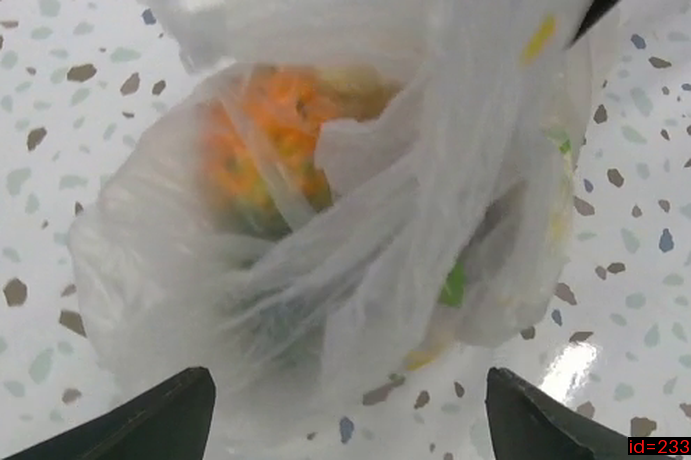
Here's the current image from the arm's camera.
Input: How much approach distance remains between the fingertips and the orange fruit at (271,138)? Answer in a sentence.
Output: Looking down the gripper's axis, the fingertips are behind the orange fruit at (271,138) by 6.6 in.
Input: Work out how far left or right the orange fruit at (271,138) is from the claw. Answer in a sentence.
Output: With respect to the gripper tips, the lateral displacement of the orange fruit at (271,138) is 1.8 in left.
